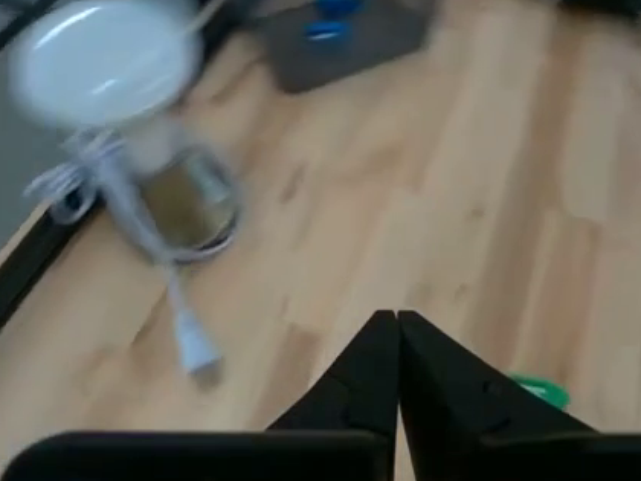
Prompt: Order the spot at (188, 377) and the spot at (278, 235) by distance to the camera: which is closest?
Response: The spot at (188, 377).

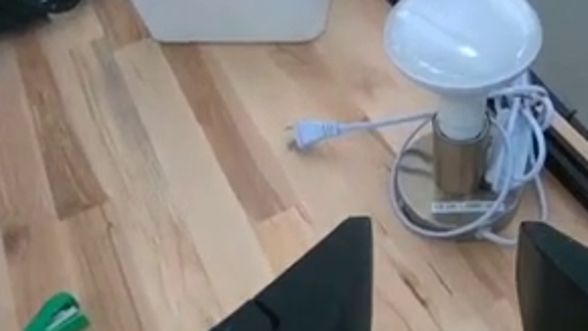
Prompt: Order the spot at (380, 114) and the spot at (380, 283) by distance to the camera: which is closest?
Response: The spot at (380, 283).

